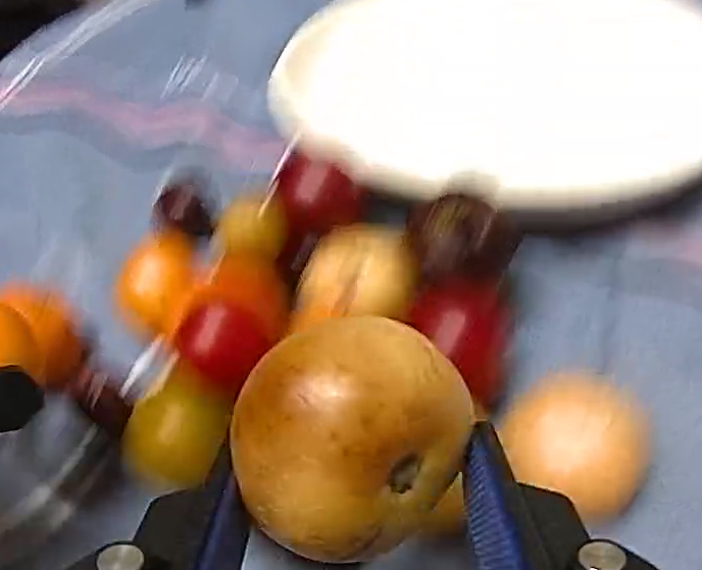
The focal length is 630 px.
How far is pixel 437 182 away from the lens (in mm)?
232

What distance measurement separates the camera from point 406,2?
384mm

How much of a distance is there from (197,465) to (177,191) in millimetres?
148

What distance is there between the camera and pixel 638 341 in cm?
20.6

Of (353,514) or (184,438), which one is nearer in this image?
(353,514)

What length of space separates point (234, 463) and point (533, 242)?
179 mm

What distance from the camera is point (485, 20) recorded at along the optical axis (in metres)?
0.378

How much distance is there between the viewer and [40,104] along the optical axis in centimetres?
41.7

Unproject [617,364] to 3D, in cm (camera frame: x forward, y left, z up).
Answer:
(20.1, -9.2, -2.8)

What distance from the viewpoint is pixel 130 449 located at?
0.189 m

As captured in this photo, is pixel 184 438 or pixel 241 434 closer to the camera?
pixel 241 434

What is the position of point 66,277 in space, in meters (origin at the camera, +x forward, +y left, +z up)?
(0.276, 0.135, 0.003)

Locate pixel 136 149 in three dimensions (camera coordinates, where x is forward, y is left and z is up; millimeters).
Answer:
(351, 128, 80)

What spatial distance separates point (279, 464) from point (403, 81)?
0.294 metres

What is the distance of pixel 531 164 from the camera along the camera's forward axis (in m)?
0.277

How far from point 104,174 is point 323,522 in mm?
297

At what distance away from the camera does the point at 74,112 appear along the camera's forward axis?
398mm

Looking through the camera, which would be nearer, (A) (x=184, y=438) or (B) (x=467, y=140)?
(A) (x=184, y=438)

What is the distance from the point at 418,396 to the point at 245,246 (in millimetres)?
131

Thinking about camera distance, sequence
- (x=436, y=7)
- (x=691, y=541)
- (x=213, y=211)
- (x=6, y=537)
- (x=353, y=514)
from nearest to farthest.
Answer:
(x=353, y=514), (x=691, y=541), (x=6, y=537), (x=213, y=211), (x=436, y=7)

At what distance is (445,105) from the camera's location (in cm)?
32.6

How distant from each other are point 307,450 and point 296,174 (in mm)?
153

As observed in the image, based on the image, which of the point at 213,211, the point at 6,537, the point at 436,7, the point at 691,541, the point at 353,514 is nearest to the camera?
the point at 353,514
